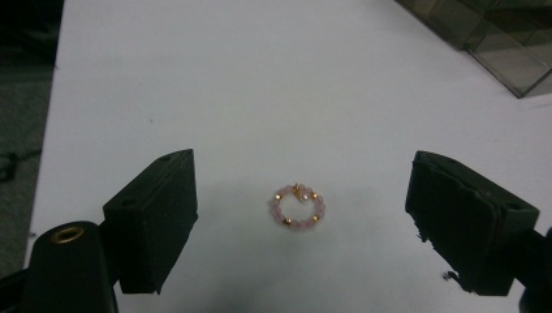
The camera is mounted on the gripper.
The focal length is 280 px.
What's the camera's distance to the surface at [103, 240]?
about 2.6 in
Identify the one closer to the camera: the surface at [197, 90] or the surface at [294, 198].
the surface at [294, 198]
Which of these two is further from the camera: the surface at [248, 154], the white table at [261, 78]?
the white table at [261, 78]
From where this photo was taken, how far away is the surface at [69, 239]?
about 2.4 in
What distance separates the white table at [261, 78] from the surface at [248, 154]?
about 2.9 in
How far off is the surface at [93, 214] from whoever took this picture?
about 5.4 in
